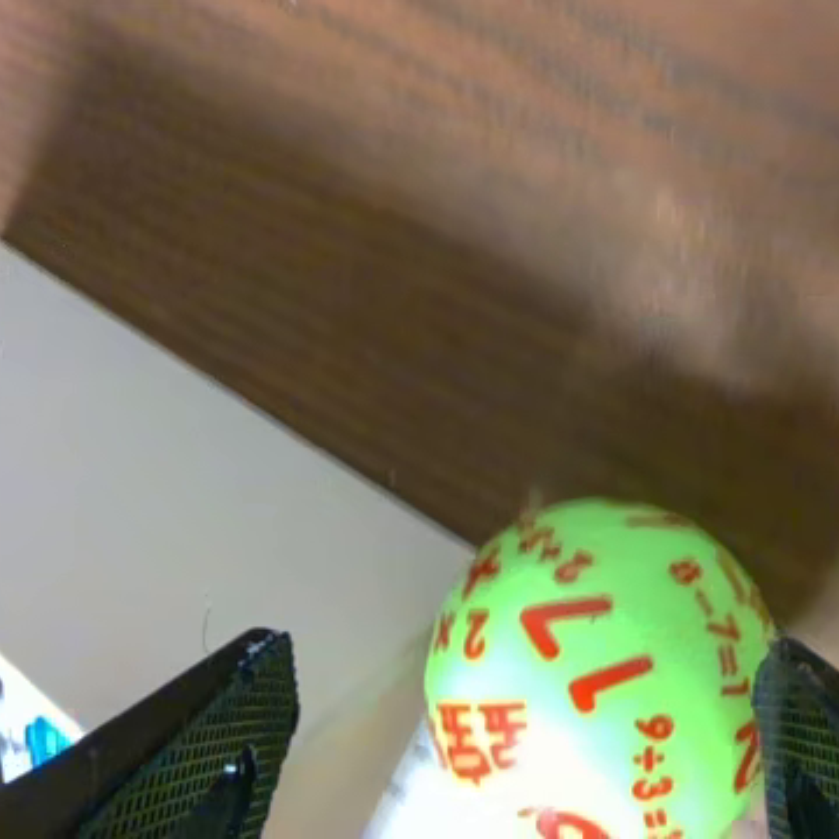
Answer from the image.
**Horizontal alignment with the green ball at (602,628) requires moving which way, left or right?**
right

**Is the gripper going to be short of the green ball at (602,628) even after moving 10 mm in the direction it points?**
yes

